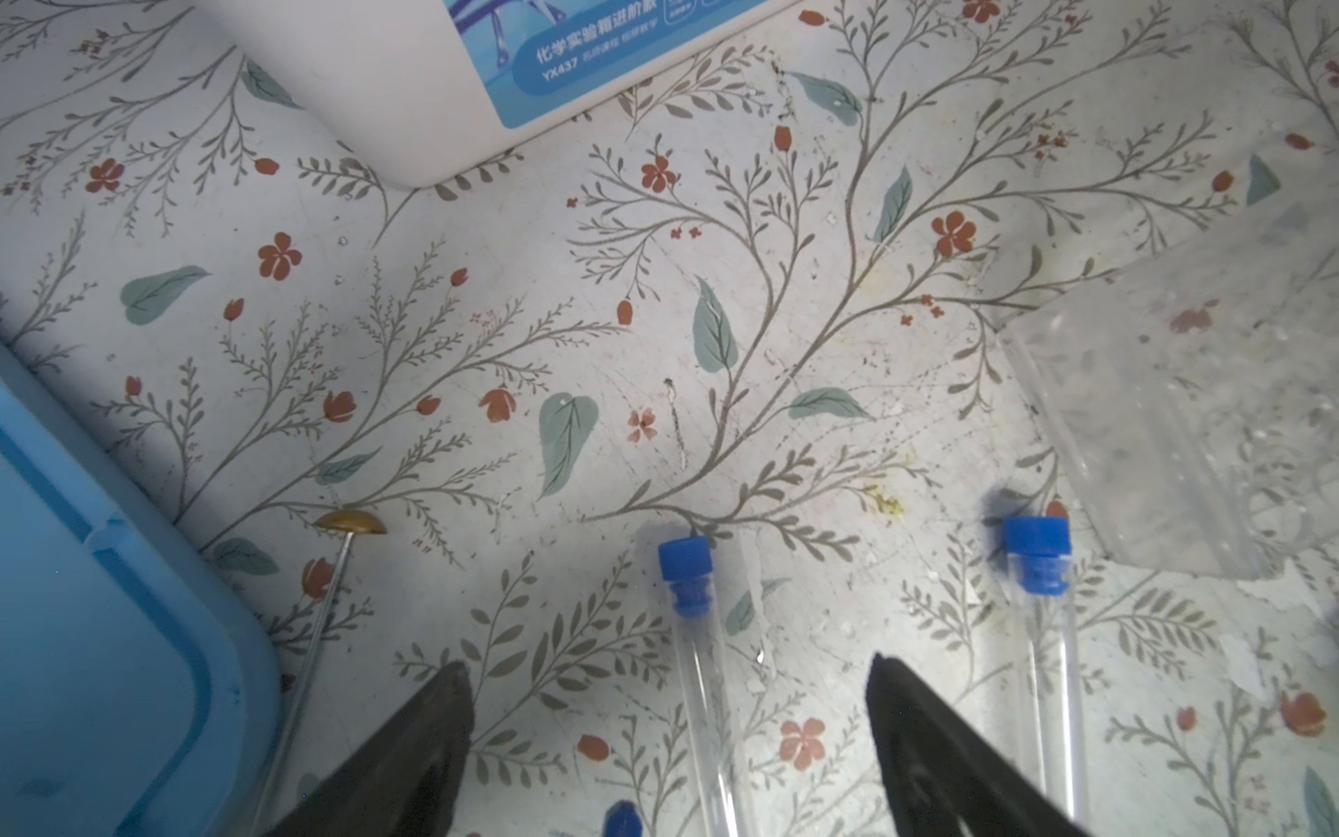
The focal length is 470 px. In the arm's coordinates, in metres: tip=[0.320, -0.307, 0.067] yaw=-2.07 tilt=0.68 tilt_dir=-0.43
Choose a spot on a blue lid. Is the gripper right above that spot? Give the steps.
Blue lid: pixel (685, 556)
Spot straight below the gripper: (674, 633)
Gap right in the image ≈ 0.004 m
Gap up in the image ≈ 0.023 m
Image right, in the arm's axes = (cos(yaw), sin(yaw)) = (cos(-2.07), sin(-2.07)) = (-0.479, -0.878)
Image up, in the arm's axes = (-sin(yaw), cos(yaw)) = (0.878, -0.479)
Move = gap right × image right + gap up × image up = 0.004 × (-0.479, -0.878) + 0.023 × (0.878, -0.479) = (0.018, -0.015) m
Goal = tip + move = (0.320, -0.307) + (0.018, -0.015) = (0.338, -0.322) m
Length of the move = √(0.018² + (-0.015)²) = 0.023 m
Lined up (within 0.02 m)? 0.023 ≥ 0.02, so no
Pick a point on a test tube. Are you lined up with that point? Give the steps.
Test tube: pixel (1039, 550)
Spot straight below the gripper: (674, 633)
Gap right in the image ≈ 0.104 m
Gap up in the image ≈ 0.025 m
Image right, in the arm's axes = (cos(yaw), sin(yaw)) = (cos(-2.07), sin(-2.07)) = (-0.479, -0.878)
Image up, in the arm's axes = (-sin(yaw), cos(yaw)) = (0.878, -0.479)
Move = gap right × image right + gap up × image up = 0.104 × (-0.479, -0.878) + 0.025 × (0.878, -0.479) = (-0.028, -0.103) m
Goal = tip + move = (0.320, -0.307) + (-0.028, -0.103) = (0.292, -0.410) m
Length of the move = √((-0.028)² + (-0.103)²) = 0.107 m
Lined up (within 0.02 m)? 0.107 ≥ 0.02, so no
